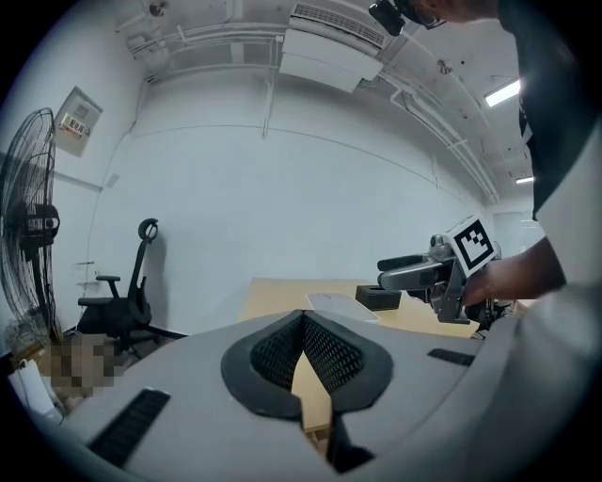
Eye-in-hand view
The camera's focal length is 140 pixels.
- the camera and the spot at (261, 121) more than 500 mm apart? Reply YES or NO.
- YES
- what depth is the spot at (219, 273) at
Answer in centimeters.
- 106.4 cm
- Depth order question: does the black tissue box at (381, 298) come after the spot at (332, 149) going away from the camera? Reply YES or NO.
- NO
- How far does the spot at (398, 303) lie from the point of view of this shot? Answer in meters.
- 0.604 m
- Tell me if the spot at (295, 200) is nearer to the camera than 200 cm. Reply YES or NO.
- YES
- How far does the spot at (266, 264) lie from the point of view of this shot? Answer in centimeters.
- 114.7 cm
